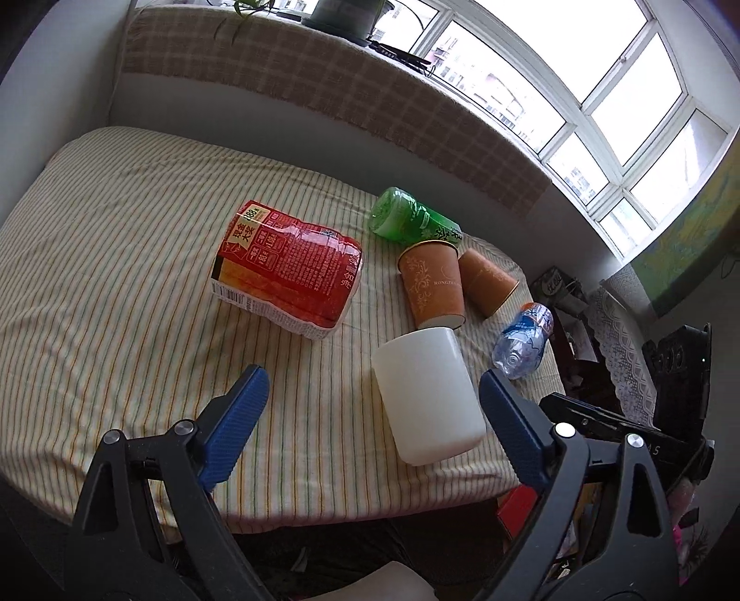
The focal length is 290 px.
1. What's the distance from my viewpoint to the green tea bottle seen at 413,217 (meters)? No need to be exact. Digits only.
0.33
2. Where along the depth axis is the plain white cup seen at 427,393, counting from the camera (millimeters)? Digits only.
183
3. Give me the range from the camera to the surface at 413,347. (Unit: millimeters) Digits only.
197
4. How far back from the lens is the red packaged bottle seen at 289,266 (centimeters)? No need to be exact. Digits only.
17
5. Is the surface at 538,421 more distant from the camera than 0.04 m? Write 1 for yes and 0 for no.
1
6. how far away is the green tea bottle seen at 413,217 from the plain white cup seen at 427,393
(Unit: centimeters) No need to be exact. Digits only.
21
